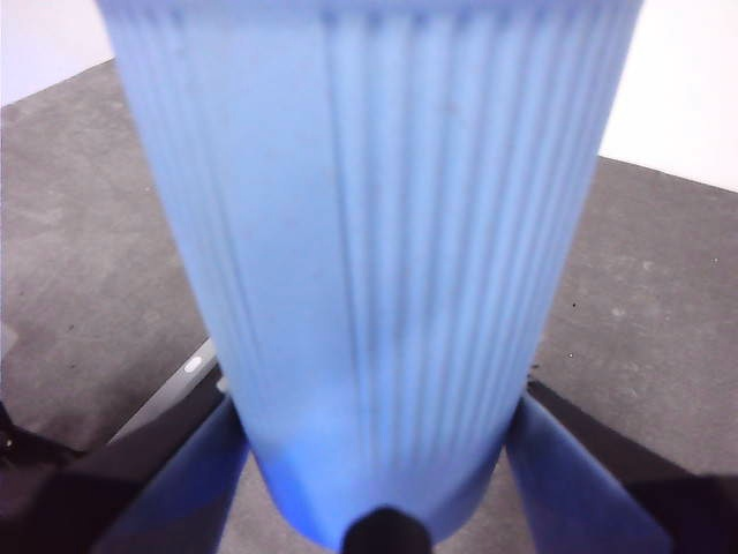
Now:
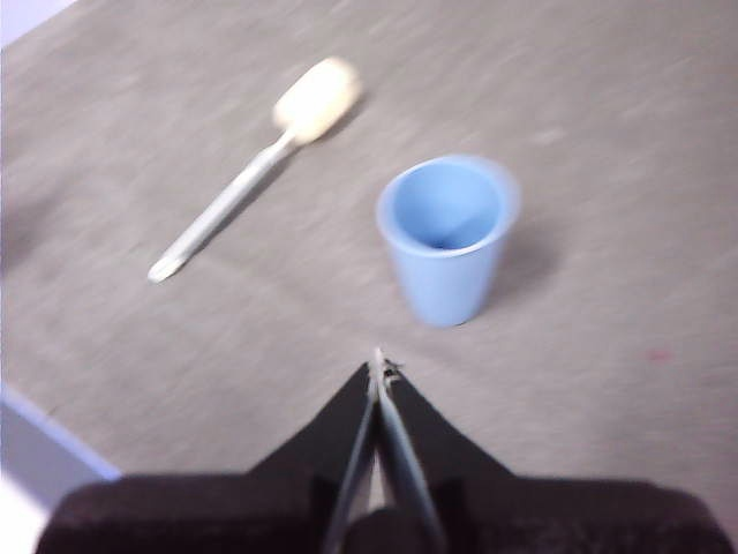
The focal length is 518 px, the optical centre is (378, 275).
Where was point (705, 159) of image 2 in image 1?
[702, 374]
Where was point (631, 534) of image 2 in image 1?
on the gripper
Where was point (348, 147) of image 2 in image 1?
hidden
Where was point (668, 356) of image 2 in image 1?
out of view
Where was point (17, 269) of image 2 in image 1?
out of view
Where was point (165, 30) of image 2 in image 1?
[109, 157]
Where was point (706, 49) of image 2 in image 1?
[679, 244]
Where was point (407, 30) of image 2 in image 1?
hidden
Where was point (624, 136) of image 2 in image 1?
[617, 338]
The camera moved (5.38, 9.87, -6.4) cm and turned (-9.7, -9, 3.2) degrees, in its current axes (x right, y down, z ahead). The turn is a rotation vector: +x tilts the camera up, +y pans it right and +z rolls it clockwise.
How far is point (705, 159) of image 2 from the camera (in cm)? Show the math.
Same point in image 1: (702, 374)
Lens distortion: small
Without the rotation = (702, 374) rotated by (9.7, 9, -3.2) degrees = (825, 269)
Disparity in x = 825 - 705 = 120 px
Pixels from centre = 825 - 378 = 447 px
Depth = (focal length · move right - pixels from centre · move ahead) / disparity = (518 · 5.38 - 447 · (-6.4)) / 120 = (2786.84 - (-2860.8)) / 120 = 5647.64 / 120 = 47.1 cm
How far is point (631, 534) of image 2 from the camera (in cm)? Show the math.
Same point in image 1: it moves with the camera, so can't triangulate
Depth by eye ≈ 5.4 cm
